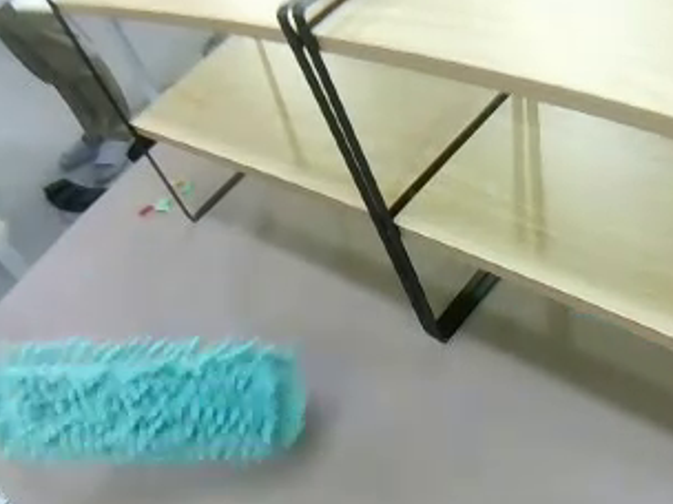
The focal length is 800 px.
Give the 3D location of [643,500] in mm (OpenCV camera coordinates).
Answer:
(235, 190, 562)

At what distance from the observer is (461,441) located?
2.167 feet

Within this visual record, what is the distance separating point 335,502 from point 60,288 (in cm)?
54.1

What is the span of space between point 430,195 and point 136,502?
0.41 m

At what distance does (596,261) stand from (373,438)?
27.1 centimetres

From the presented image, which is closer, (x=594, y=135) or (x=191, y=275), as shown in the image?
(x=594, y=135)

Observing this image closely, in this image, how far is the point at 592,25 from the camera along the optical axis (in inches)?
16.51

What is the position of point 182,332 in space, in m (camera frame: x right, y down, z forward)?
(-0.172, 0.086, 0.877)

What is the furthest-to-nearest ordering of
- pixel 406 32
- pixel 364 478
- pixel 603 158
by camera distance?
1. pixel 364 478
2. pixel 603 158
3. pixel 406 32

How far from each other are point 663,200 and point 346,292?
36.5 cm

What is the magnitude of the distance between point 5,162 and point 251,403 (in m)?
3.03

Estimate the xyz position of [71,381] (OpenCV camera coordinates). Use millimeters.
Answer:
(-223, 102, 640)

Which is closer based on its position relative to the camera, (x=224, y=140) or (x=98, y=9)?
(x=98, y=9)

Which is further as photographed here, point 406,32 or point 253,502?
point 253,502

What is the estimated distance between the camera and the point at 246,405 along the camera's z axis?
664mm

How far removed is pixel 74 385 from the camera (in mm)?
639

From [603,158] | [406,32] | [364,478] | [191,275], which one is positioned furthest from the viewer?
[191,275]

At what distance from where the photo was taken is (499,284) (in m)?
0.76

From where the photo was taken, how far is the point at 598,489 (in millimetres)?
583

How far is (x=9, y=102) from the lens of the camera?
3.75 meters

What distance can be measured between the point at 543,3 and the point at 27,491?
2.326ft

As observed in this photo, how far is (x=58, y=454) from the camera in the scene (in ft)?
2.13

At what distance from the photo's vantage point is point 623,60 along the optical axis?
38.9 cm
